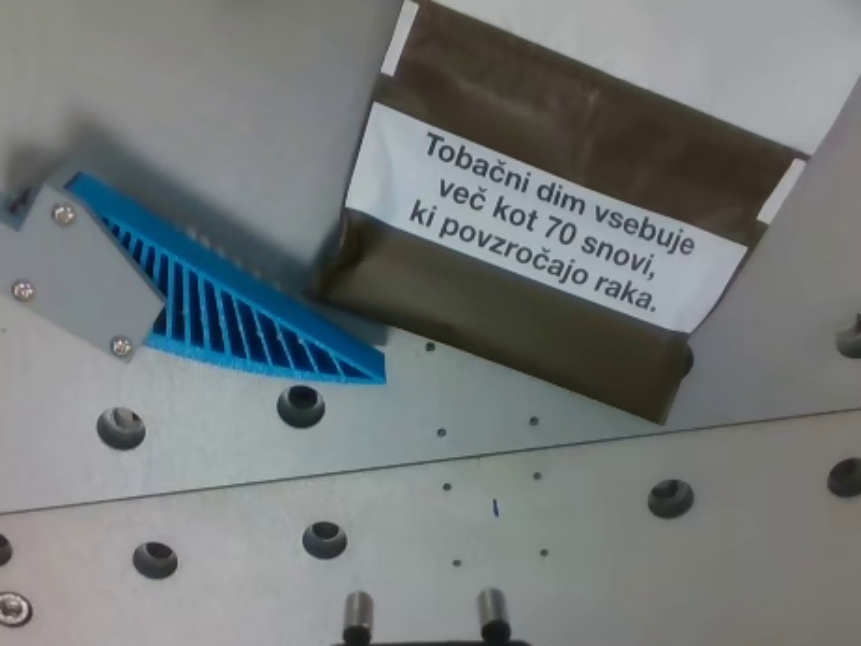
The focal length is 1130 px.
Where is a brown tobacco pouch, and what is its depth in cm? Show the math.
Location: (550, 301)
Edges: (359, 146), (734, 277)
Size in pixels = sqrt((734 - 359)^2 + (277 - 146)^2) = 397 px
Actual size ≈ 14.2 cm
Depth = focal length * actual size / size in pixels = 1130 * 14.2 / 397 = 40.4 cm
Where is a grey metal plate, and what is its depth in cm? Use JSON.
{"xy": [774, 609], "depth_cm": 48.7}
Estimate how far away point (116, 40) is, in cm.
37.6
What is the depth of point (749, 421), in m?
0.446
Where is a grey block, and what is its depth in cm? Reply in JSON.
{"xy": [73, 277], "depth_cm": 37.0}
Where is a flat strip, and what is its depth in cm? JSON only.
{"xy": [643, 40], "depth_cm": 36.9}
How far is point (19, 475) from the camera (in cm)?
44.9
